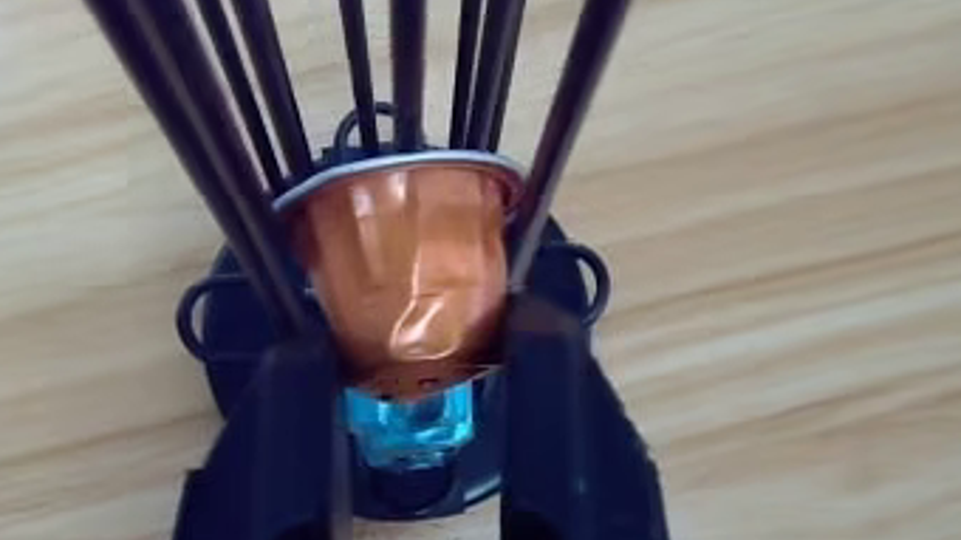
Input: Would the orange capsule make it through a 1 cm-wide passage?
Output: No.
